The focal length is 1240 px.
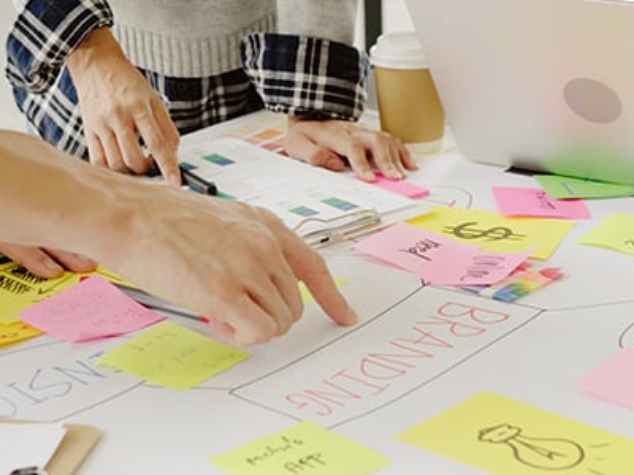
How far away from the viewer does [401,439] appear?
0.78 m

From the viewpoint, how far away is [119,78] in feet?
4.71

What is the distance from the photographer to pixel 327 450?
762mm

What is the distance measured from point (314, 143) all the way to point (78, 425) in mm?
658

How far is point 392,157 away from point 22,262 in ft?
1.45

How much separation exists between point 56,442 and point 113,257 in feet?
0.52

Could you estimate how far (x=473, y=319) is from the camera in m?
0.96

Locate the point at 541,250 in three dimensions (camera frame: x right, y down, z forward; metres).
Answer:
(0.20, 0.01, 1.10)

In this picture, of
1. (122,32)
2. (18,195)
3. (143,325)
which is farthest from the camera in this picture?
(122,32)

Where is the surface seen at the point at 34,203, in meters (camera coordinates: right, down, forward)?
(-0.19, -0.02, 0.82)

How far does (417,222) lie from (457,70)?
0.21 meters

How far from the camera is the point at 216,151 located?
4.67 feet

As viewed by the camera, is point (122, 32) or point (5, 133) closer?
point (5, 133)

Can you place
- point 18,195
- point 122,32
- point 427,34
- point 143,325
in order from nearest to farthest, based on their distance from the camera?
1. point 18,195
2. point 143,325
3. point 427,34
4. point 122,32

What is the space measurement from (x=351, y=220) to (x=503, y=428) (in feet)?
1.35

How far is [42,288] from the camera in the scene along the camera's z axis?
3.43 ft

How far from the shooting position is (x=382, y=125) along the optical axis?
1.44 m

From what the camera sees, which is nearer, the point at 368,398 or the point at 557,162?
the point at 368,398

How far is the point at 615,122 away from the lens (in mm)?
1239

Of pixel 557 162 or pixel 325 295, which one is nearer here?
pixel 325 295

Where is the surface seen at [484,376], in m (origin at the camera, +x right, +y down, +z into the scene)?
(0.12, 0.10, 0.86)

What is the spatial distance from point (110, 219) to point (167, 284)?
6cm

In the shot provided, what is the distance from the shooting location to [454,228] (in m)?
1.17
